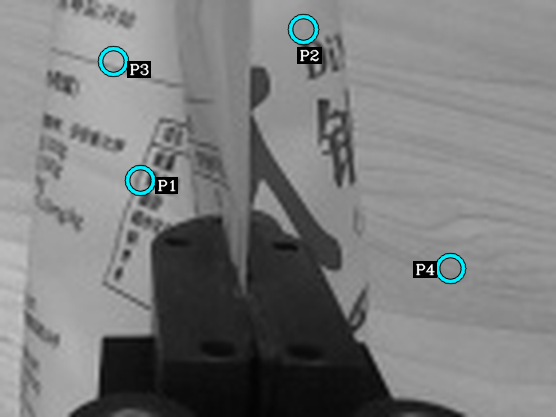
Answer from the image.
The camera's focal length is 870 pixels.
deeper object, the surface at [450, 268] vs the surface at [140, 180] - the surface at [450, 268]
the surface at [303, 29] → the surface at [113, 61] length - 3.6 cm
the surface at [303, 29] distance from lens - 11.9 cm
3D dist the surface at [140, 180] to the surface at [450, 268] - 13.4 cm
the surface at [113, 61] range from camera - 13.9 cm
